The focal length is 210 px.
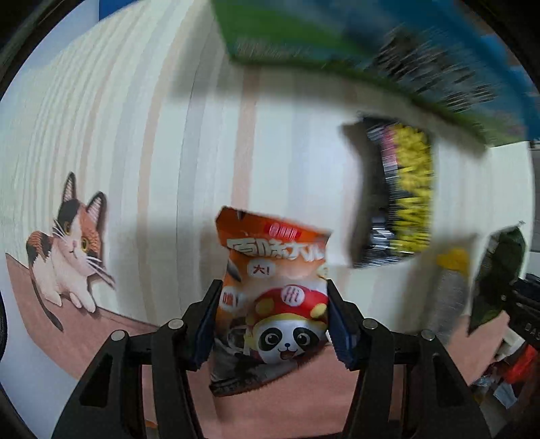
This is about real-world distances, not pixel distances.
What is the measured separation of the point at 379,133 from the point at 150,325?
26.2 centimetres

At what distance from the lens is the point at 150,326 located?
0.17 meters

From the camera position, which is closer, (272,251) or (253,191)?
(272,251)

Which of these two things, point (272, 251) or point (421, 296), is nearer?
point (272, 251)

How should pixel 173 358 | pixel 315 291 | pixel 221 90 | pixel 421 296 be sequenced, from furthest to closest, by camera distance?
1. pixel 421 296
2. pixel 221 90
3. pixel 315 291
4. pixel 173 358

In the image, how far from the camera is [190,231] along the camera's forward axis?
0.523 feet

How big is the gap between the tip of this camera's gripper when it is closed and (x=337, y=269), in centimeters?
6.6

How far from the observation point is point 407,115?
141 mm

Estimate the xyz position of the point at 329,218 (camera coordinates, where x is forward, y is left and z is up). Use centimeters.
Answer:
(15.9, -4.7, 0.9)

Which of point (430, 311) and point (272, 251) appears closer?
point (272, 251)

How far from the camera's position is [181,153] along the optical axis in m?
0.15

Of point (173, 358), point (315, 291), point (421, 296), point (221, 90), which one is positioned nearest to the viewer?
point (173, 358)

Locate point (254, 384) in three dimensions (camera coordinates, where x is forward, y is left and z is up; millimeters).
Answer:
(78, 8, -74)

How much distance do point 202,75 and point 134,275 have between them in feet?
0.64

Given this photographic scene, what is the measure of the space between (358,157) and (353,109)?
42mm

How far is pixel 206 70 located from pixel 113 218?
161mm

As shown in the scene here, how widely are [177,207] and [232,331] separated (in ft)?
0.37

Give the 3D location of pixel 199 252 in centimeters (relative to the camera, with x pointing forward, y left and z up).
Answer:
(16.2, 5.8, -1.9)

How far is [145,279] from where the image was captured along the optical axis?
6.51 inches

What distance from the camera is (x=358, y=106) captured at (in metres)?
0.14

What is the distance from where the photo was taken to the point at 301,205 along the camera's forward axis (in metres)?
0.16

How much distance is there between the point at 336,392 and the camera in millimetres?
189

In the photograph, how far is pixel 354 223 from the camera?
6.25 inches

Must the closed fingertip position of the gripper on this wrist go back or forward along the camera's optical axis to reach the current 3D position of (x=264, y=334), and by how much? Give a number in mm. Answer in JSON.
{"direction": "back", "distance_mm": 51}

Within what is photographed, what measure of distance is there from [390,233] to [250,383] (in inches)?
5.11

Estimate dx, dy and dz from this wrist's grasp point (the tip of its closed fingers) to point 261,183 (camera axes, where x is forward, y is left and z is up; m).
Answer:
(0.023, 0.007, 0.069)

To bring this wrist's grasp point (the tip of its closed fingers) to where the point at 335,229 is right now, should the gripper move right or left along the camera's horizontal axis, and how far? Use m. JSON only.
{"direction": "right", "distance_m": 0.053}
